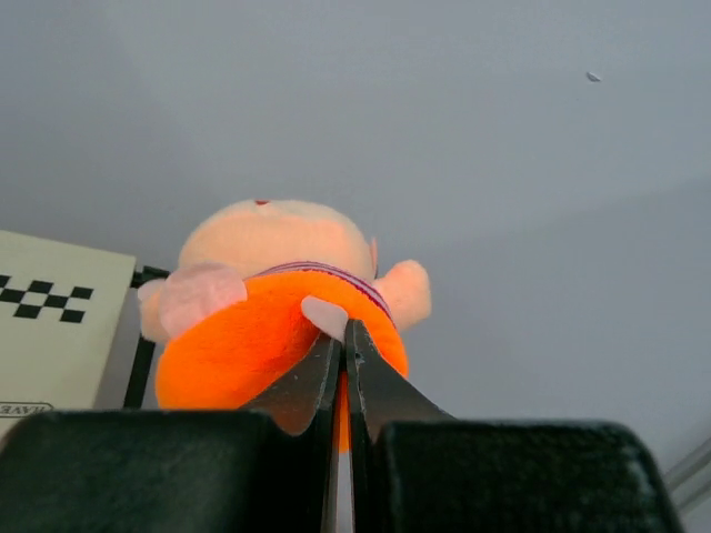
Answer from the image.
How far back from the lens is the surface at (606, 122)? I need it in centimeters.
43.8 cm.
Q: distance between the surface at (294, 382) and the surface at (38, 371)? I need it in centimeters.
22.5 cm.
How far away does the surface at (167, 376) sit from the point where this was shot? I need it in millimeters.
133 mm.
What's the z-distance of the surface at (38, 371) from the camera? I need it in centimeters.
24.1 cm.
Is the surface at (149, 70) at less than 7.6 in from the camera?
No.
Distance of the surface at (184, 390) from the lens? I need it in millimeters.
132 mm.
